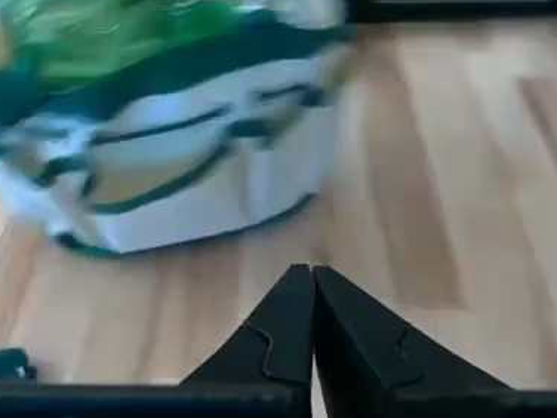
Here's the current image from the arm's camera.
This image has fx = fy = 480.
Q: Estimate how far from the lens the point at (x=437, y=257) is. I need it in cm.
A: 30.0 cm
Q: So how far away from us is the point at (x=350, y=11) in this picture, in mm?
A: 466 mm
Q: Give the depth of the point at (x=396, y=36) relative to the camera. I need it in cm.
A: 45.2 cm
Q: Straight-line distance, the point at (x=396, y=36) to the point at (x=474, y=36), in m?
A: 0.072 m
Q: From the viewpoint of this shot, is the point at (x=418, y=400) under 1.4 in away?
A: nope
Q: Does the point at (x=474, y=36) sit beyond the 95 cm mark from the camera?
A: nope
